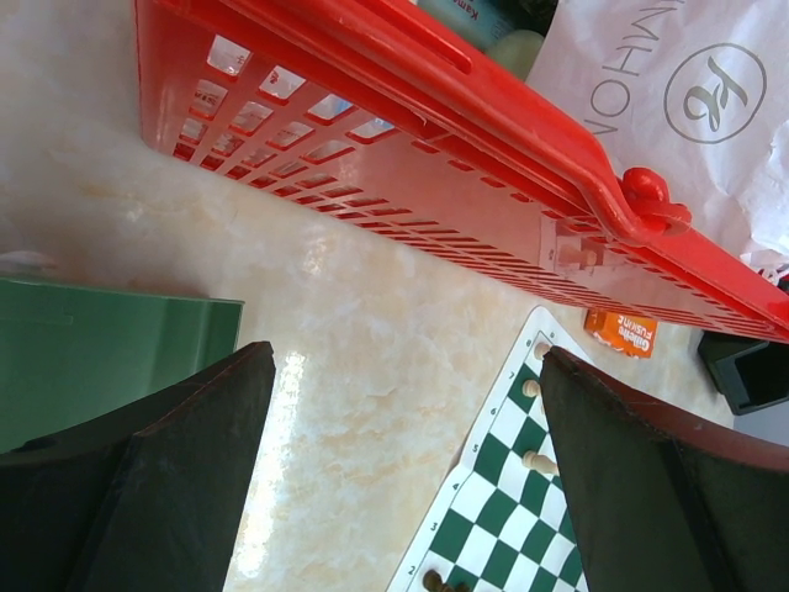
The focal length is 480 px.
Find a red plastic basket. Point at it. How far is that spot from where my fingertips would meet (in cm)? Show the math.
Where the fingertips would meet: at (403, 358), depth ≈ 14.9 cm
Red plastic basket: at (453, 196), depth ≈ 19.9 cm
Forward = object depth − fingertip depth = 19.9 − 14.9 = 5.0 cm
Right of the fingertips ≈ 2.1 cm
Down from the fingertips ≈ -6.0 cm
Distance = √(forward² + right² + down²) = √(5.0² + 2.1² + (-6.0)²) = 8.1 cm
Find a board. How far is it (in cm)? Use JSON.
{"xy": [494, 533], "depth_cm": 44.0}
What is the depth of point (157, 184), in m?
0.278
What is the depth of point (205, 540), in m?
0.102
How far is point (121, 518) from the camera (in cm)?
7.3
